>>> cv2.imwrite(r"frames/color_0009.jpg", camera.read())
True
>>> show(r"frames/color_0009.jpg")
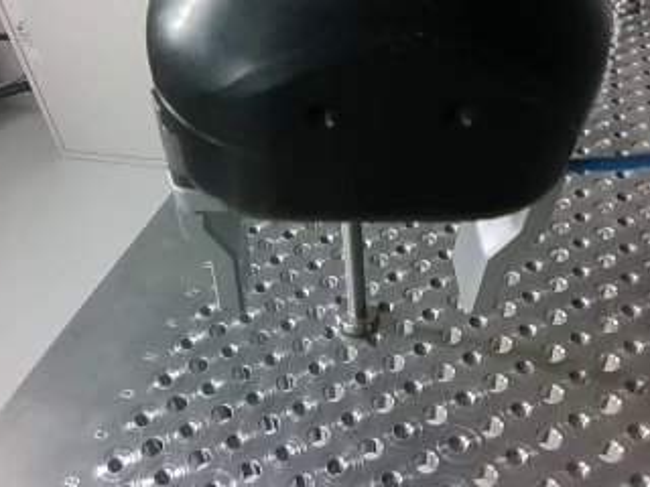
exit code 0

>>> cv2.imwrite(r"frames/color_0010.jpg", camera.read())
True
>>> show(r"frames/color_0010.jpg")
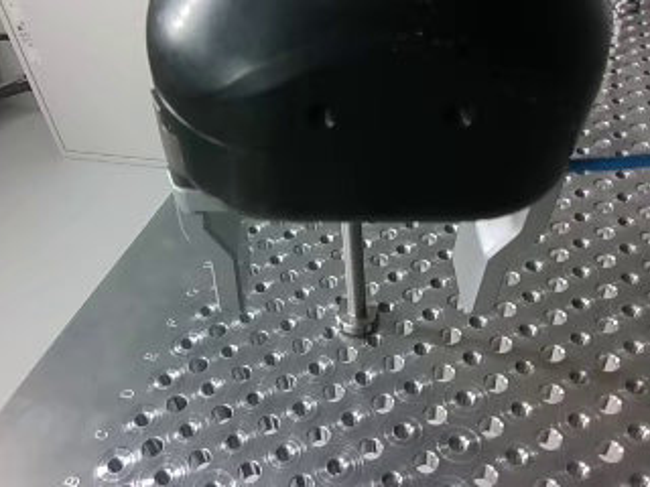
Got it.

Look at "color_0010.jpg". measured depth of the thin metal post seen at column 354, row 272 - 25.0 cm
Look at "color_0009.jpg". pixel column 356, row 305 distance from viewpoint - 26.2 cm
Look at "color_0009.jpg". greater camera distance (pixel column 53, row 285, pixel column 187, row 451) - pixel column 53, row 285
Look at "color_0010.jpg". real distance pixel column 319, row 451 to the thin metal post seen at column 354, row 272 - 7.0 cm
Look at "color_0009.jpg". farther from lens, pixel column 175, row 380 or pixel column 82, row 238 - pixel column 82, row 238
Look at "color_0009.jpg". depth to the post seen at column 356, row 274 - 25.1 cm
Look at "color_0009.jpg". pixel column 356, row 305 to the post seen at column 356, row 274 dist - 1.8 cm
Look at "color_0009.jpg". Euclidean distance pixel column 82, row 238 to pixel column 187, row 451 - 134.4 cm
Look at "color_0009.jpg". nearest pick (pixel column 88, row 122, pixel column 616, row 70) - pixel column 616, row 70
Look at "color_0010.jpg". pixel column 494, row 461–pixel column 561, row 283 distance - 9.9 cm
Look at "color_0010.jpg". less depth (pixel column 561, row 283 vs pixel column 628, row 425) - pixel column 628, row 425
